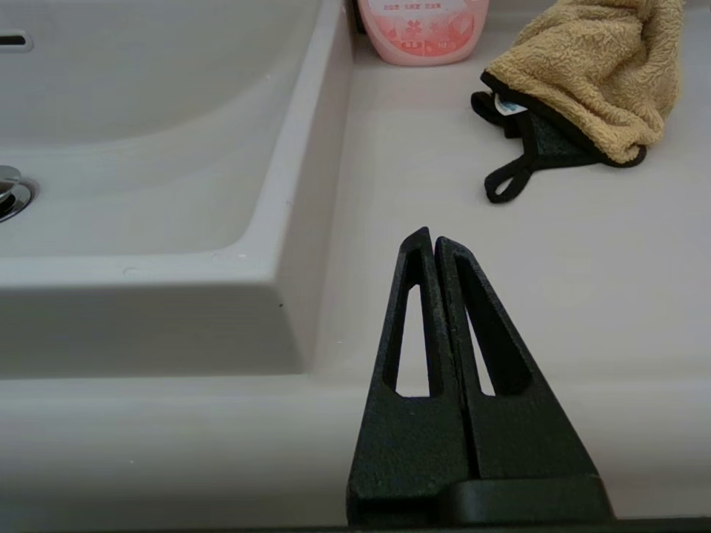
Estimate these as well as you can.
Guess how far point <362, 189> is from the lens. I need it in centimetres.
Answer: 30.3
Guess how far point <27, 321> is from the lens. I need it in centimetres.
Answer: 19.5
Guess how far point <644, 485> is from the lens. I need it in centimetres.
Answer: 17.1
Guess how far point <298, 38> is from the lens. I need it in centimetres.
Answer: 38.6
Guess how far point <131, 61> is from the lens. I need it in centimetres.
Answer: 41.6
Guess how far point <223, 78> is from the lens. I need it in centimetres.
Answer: 40.8
